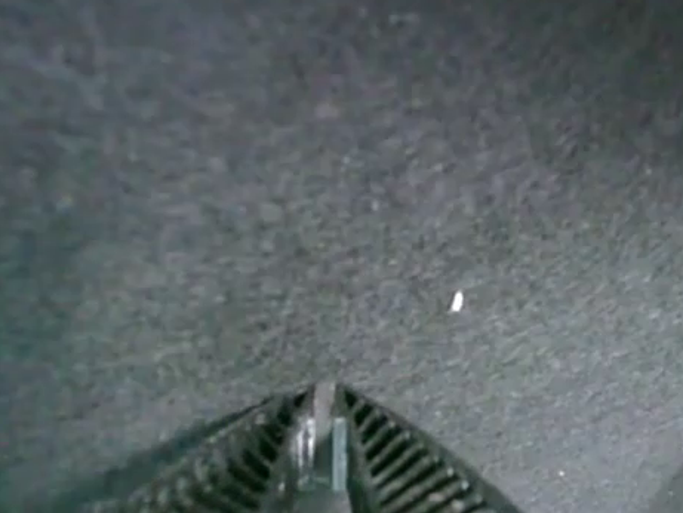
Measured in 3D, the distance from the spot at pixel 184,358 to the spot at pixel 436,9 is 7cm.
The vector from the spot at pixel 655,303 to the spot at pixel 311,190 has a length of 10cm.
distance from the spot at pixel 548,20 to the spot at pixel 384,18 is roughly 3cm
